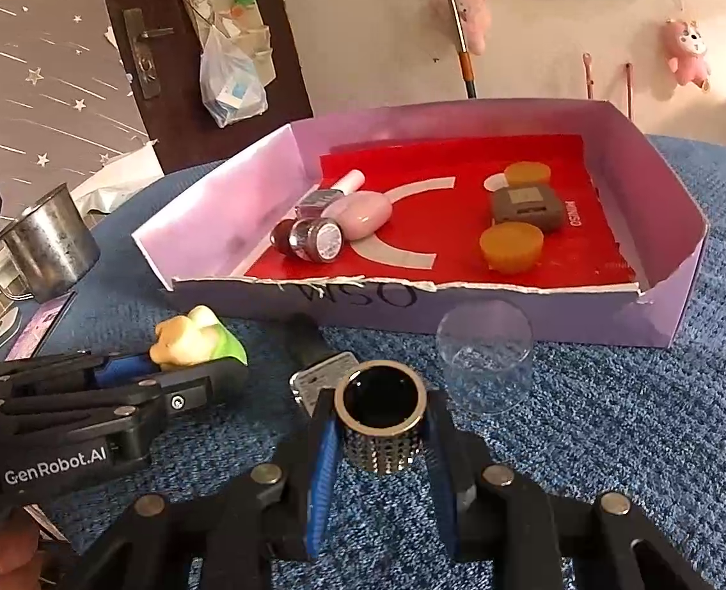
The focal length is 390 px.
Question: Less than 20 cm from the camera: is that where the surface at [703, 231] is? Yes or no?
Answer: yes

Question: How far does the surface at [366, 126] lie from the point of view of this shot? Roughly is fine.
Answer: ~36 cm

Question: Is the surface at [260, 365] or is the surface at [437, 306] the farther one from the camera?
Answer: the surface at [260, 365]

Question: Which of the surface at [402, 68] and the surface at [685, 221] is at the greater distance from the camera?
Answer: the surface at [402, 68]

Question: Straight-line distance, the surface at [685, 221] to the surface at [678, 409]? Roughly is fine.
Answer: ~8 cm

